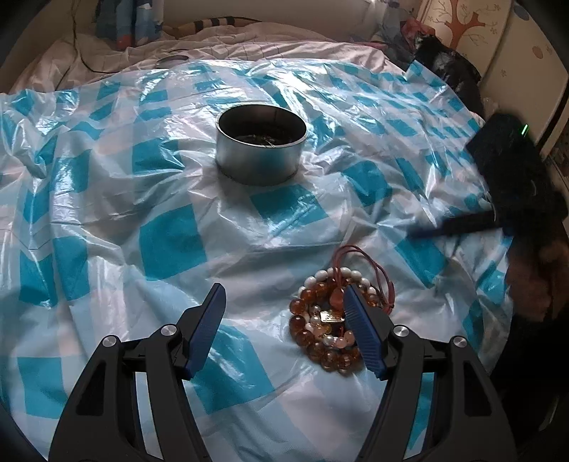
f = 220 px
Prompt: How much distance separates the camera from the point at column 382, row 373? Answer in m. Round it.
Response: 0.06 m

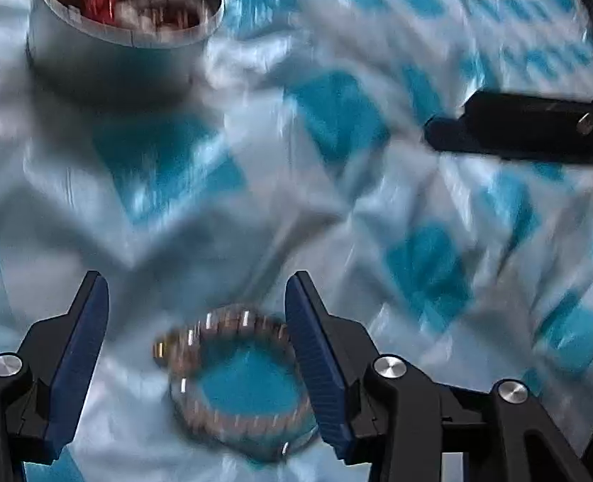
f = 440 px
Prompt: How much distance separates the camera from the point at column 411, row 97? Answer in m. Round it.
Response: 0.30 m

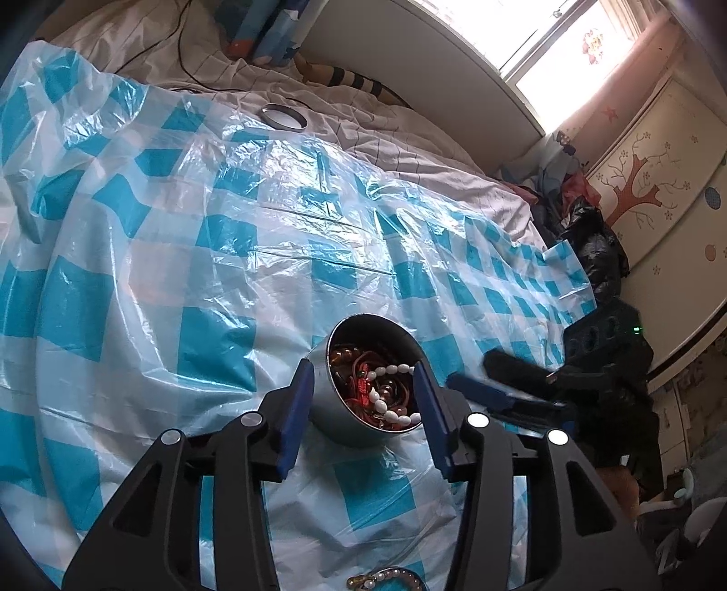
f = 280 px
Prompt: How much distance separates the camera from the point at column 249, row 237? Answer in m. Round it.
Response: 0.24 m

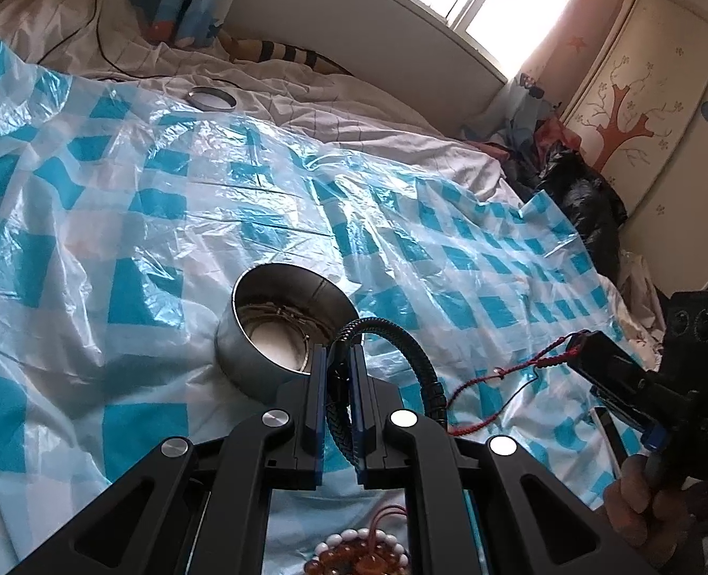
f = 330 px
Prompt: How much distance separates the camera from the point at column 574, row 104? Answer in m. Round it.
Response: 1.31 m

